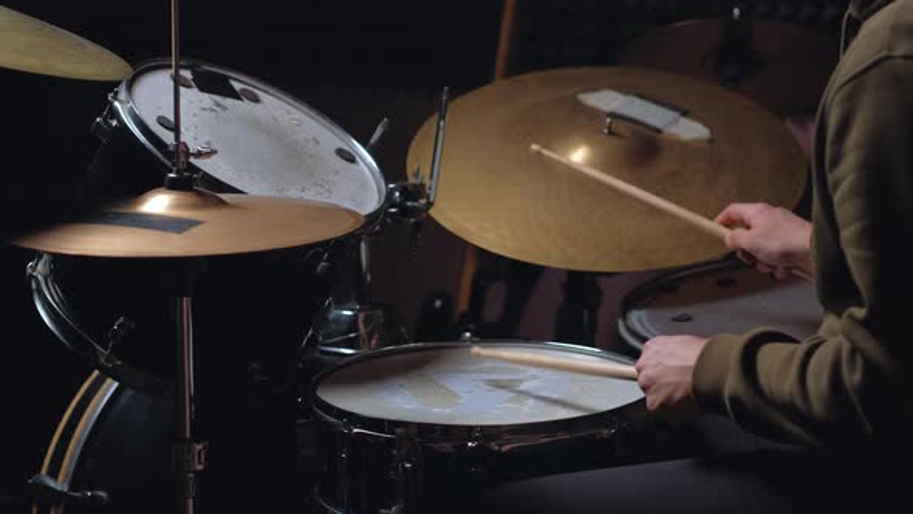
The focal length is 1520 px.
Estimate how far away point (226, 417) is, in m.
1.701
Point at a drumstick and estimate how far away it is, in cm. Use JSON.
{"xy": [650, 198], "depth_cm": 185.5}
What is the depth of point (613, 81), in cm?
219.2
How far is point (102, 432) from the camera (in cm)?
169.3
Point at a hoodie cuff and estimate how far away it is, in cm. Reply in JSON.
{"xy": [714, 372], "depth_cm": 134.4}
